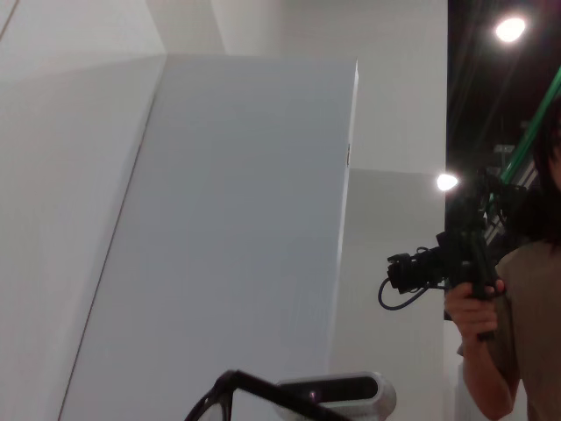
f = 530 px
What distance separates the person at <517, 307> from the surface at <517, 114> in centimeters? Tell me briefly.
Straight line: 393.9 cm.

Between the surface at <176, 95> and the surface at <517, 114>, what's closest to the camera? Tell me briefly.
Closer: the surface at <176, 95>

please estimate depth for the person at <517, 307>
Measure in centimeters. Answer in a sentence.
That's 92.8 cm.

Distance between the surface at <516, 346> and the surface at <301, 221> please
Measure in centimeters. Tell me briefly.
42.5 cm or so.

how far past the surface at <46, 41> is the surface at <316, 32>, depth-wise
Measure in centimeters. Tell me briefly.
Something like 151.6 cm.

